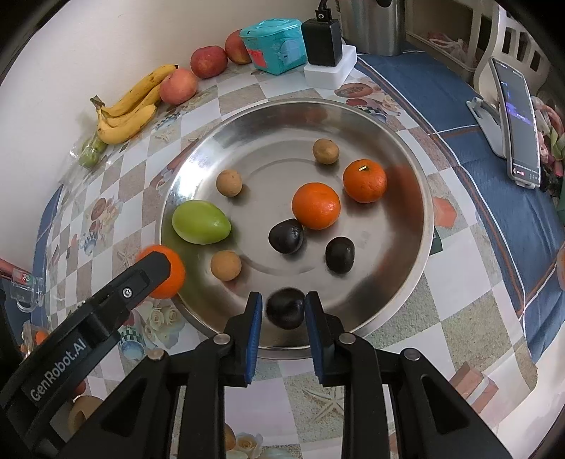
Question: Check which of the dark fruit located at (285, 308) and the point at (358, 90) is farther from the camera. Use a full sentence.
Answer: Ranking the dark fruit located at (285, 308) and the point at (358, 90) by depth, the farther comes out as the point at (358, 90).

Question: Is the point at (173, 382) more distant from the camera than 3cm? Reply YES or NO.
Answer: YES

Question: In this photo, does the point at (168, 242) lie less than 40cm from the point the shot was taken from? Reply YES or NO.
Answer: YES

Question: In this picture, how far from the camera is the point at (446, 355) (cm)? Use a full sentence.
Answer: The point at (446, 355) lies at roughly 11.9cm from the camera.

Question: Need depth of the point at (343, 254) from the camera. In cm, please. Use a full sentence.
Answer: The camera is separated from the point at (343, 254) by 14.5cm.

Question: Which is closer: the point at (325, 338), the point at (402, 211)? Use a full sentence.
Answer: Between the point at (325, 338) and the point at (402, 211), the one more in the foreground is the point at (325, 338).

